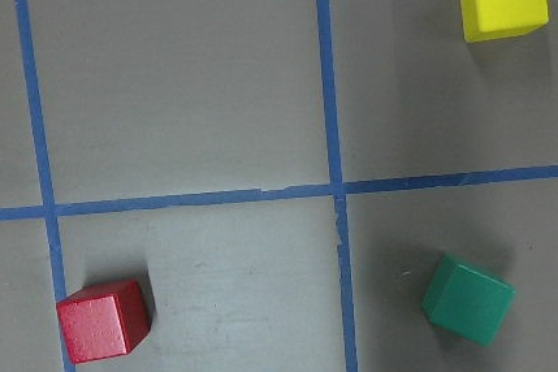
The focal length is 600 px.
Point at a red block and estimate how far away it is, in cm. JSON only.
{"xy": [103, 320], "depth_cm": 45.5}
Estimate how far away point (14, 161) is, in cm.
49.5
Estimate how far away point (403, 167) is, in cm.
48.9
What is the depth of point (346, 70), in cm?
48.1
